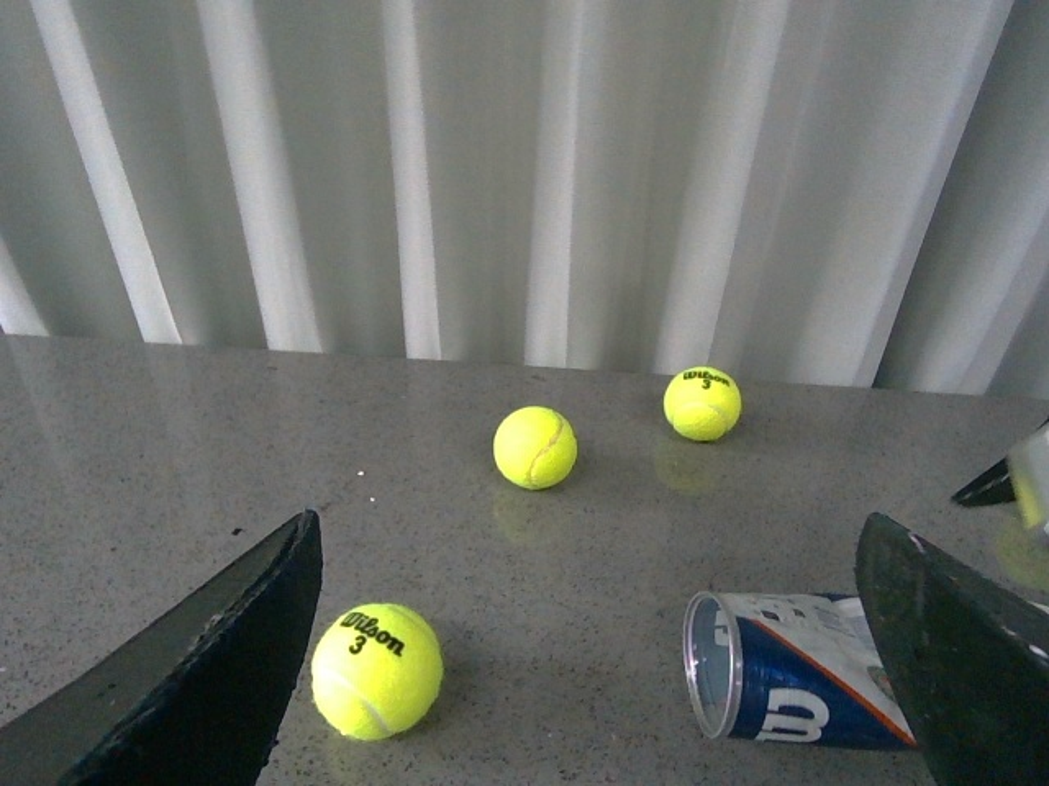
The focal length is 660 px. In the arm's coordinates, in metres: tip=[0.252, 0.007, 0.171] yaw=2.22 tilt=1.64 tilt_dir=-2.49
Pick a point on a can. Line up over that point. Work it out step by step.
Can: at (781, 667)
Where the gripper would land: below the image
Offset right in the image ≈ 0.117 m
Offset up in the image ≈ 0.137 m
Image right, in the arm's axes = (cos(yaw), sin(yaw)) = (cos(2.22), sin(2.22)) = (-0.605, 0.797)
Image up, in the arm's axes = (-sin(yaw), cos(yaw)) = (-0.797, -0.605)
Move = offset right × image right + offset up × image up = 0.117 × (-0.605, 0.797) + 0.137 × (-0.797, -0.605) = (-0.180, 0.010) m
New position = tip + move = (0.252, 0.007) + (-0.180, 0.010) = (0.072, 0.017) m
Length of the move = √((-0.180)² + 0.010²) = 0.180 m
Lined up before moving (within 0.02 m)? 0.180 ≥ 0.02, so no
